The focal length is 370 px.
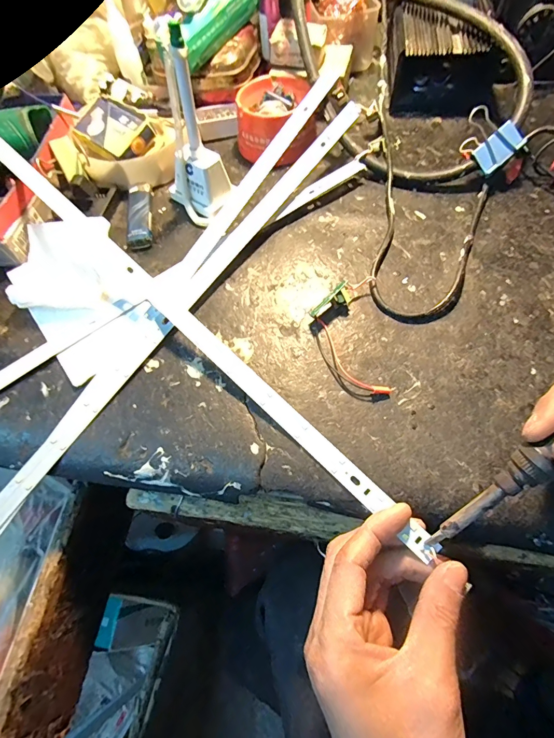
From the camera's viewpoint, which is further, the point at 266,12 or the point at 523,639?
the point at 523,639

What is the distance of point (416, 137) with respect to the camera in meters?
0.41

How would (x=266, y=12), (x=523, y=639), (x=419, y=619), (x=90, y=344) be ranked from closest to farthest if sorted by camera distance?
(x=419, y=619) < (x=90, y=344) < (x=266, y=12) < (x=523, y=639)

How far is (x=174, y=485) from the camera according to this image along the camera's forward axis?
26.0 cm

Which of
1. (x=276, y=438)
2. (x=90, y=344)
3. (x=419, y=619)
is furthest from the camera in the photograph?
(x=90, y=344)

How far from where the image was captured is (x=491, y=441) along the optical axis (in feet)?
0.82

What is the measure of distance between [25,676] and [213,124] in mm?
537

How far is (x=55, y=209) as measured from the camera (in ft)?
1.03

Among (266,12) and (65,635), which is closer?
(65,635)

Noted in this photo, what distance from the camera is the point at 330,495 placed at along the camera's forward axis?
0.805ft

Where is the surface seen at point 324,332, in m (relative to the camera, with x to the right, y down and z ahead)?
(0.038, -0.029, 0.293)

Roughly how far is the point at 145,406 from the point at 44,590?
0.543 ft

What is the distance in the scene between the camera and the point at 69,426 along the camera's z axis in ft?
0.89

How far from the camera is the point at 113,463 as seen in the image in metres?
0.26

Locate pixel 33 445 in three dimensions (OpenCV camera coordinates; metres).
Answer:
(-0.182, 0.057, 0.274)

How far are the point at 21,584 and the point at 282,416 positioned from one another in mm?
259

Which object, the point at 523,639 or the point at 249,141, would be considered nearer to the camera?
the point at 249,141

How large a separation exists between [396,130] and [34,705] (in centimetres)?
62.7

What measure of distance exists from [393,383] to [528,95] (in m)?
0.30

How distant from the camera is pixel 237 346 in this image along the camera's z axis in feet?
0.96

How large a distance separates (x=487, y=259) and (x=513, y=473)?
0.20 m

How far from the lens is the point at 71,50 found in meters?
0.39

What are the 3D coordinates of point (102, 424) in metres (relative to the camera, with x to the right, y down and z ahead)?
(-0.130, 0.041, 0.273)
